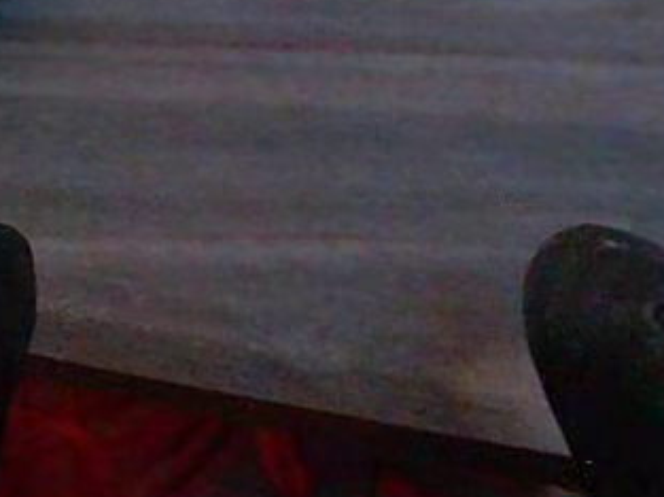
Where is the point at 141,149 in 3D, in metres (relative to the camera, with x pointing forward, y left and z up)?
(0.156, 0.035, 0.018)

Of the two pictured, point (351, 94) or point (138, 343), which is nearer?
point (138, 343)

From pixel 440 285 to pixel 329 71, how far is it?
0.06 metres

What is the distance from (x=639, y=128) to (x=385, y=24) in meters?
0.06

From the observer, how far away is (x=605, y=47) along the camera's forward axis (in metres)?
0.18

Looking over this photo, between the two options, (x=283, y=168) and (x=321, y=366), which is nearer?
(x=321, y=366)

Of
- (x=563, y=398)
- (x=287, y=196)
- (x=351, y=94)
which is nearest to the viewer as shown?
(x=563, y=398)

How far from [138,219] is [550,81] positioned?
0.09m

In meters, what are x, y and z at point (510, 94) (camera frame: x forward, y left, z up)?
(0.172, -0.034, 0.030)

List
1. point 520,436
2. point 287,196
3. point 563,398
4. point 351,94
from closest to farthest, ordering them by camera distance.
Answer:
1. point 563,398
2. point 520,436
3. point 287,196
4. point 351,94

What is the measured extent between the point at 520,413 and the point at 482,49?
0.08 m

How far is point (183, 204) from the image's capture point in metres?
0.15

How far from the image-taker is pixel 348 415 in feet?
0.43

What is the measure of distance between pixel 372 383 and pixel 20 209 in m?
0.07

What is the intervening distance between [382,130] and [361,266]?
3.4 cm

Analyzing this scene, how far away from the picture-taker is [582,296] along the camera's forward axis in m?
0.09

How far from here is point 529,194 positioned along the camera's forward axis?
152 mm

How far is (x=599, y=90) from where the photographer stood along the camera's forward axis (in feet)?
0.57

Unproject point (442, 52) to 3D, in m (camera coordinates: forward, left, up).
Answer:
(0.181, -0.022, 0.040)

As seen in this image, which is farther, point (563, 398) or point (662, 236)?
point (662, 236)

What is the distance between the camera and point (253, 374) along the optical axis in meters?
0.13

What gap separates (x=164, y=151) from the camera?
156mm

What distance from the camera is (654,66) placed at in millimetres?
179
